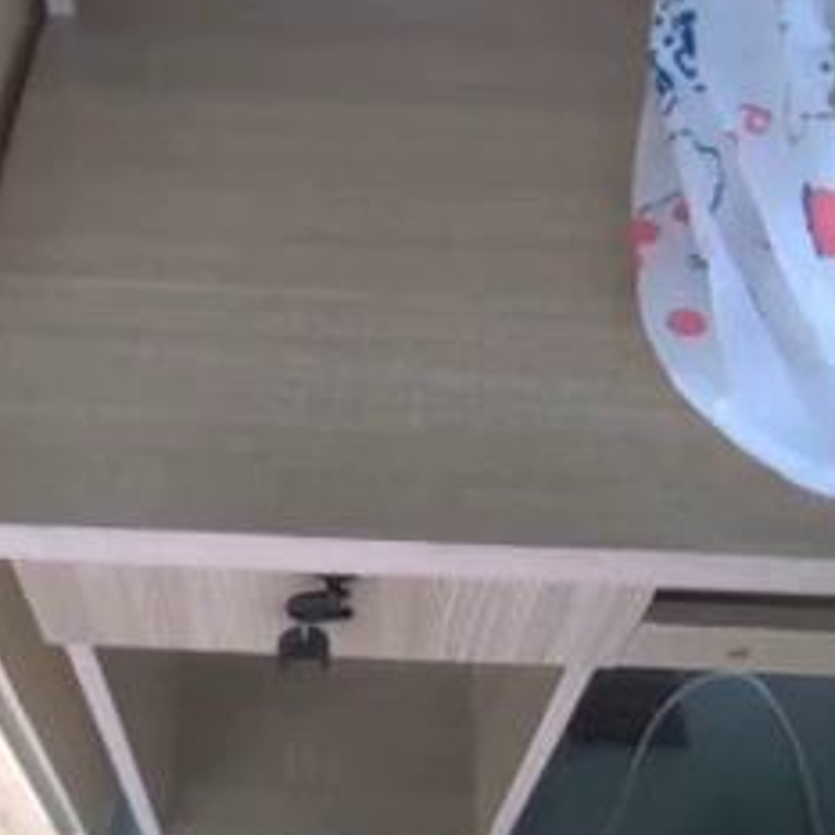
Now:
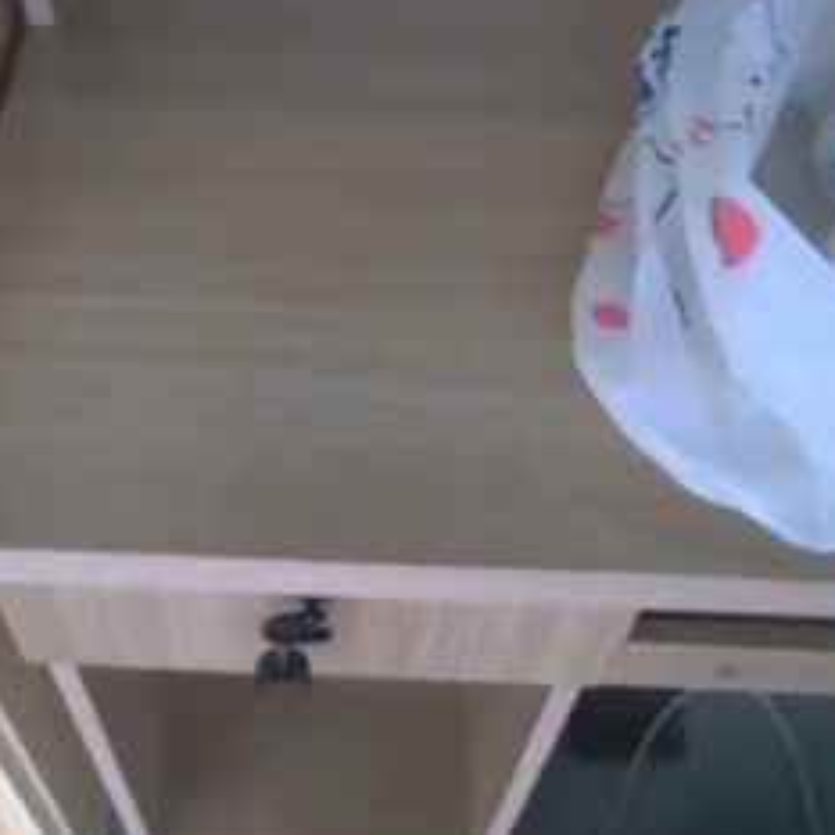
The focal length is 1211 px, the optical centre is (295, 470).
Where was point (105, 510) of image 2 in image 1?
[132, 488]
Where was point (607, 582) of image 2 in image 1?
[627, 559]
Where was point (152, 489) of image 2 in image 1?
[178, 467]
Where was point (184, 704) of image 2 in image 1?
[195, 689]
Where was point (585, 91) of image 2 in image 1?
[600, 81]
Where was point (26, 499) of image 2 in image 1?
[52, 476]
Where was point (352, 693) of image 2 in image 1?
[366, 677]
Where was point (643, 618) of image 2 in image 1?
[658, 596]
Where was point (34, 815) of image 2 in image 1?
[43, 801]
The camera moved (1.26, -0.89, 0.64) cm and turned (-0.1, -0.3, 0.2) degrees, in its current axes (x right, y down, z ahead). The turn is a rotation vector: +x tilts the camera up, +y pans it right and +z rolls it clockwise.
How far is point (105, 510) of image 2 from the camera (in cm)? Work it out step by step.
Same point in image 1: (132, 488)
Lens distortion: small
Without the rotation = (132, 488) rotated by (0.1, 0.3, -0.2) degrees = (139, 486)
Shift in x = 139 - 105 = 34 px
Pixels from centre = 139 - 295 = -156 px
Depth = (focal length × move right - pixels from centre × move ahead) / shift = (1211 × 1.26 - (-156) × 0.64) / 34 = (1525.86 - (-99.84)) / 34 = 1625.7 / 34 = 47.8 cm
